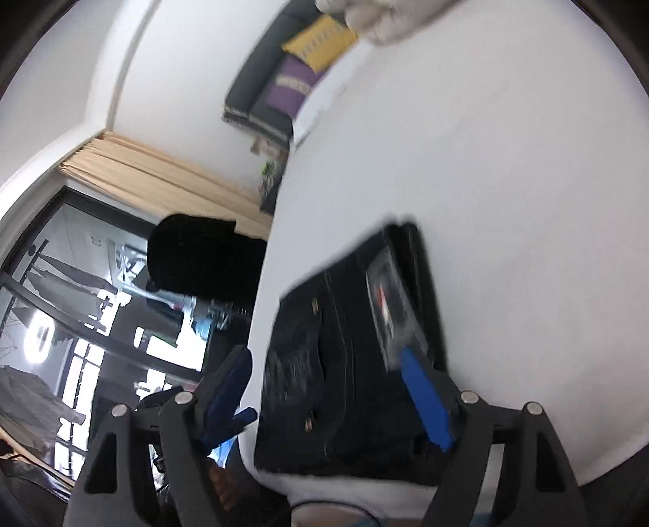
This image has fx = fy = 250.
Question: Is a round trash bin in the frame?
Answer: No

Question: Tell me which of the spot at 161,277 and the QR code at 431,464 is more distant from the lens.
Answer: I'd need a view that shows the QR code, and this one doesn't.

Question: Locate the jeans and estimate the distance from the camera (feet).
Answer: 345,345, 0.6 feet

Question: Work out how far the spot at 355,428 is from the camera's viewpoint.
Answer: Approximately 0.5 feet

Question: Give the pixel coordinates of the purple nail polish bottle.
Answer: This image doesn't seem to have a purple nail polish bottle in it.

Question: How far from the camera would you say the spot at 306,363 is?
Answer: Approximately 0.8 feet

